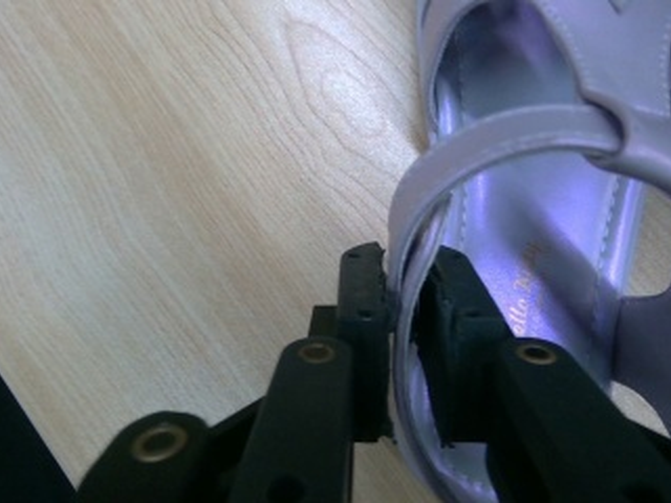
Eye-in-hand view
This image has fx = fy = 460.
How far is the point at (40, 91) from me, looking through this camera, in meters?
About 0.145 m.
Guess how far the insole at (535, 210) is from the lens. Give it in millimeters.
About 115 mm.
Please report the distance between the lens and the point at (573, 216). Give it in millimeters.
About 113 mm.
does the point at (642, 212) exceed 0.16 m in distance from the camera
No.
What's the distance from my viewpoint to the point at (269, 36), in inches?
About 5.5 in.
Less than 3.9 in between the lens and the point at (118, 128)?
No.
